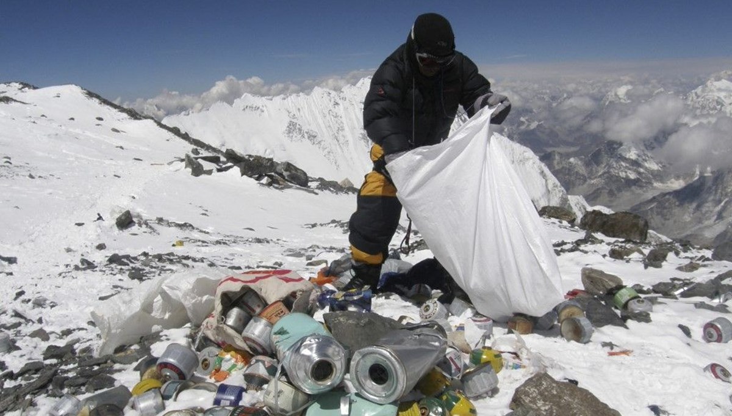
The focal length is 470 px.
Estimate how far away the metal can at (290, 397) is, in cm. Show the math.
Opposite edges: (265, 388), (302, 411)
Real size ≈ 23.4 cm
Size in pixels = √((302 - 265)² + (411 - 388)²) = 44 px
Distance from the camera = focal length × real size / size in pixels = 470 × 23.4 / 44 = 250.0 cm
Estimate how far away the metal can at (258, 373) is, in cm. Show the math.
Opposite edges: (243, 372), (276, 372)
Real size ≈ 21.1 cm
Size in pixels = 276 - 243 = 33 px
Distance from the camera = focal length × real size / size in pixels = 470 × 21.1 / 33 = 300.5 cm
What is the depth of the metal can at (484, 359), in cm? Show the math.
Opposite edges: (469, 353), (503, 364)
Real size ≈ 23.5 cm
Size in pixels = √((503 - 469)² + (364 - 353)²) = 36 px
Distance from the camera = focal length × real size / size in pixels = 470 × 23.5 / 36 = 306.8 cm
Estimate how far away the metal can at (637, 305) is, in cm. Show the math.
Opposite edges: (625, 305), (652, 304)
Real size ≈ 24.2 cm
Size in pixels = √((652 - 625)² + (305 - 304)²) = 27 px
Distance from the camera = focal length × real size / size in pixels = 470 × 24.2 / 27 = 421.3 cm
